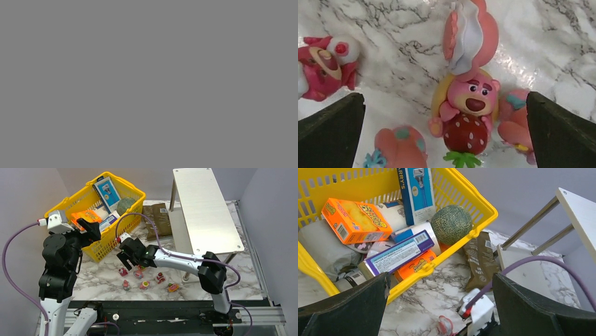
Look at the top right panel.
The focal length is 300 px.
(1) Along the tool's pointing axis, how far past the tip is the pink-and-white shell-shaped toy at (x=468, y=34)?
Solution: 2 inches
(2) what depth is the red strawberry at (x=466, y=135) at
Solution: 8 inches
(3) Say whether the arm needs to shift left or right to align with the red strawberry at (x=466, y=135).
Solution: right
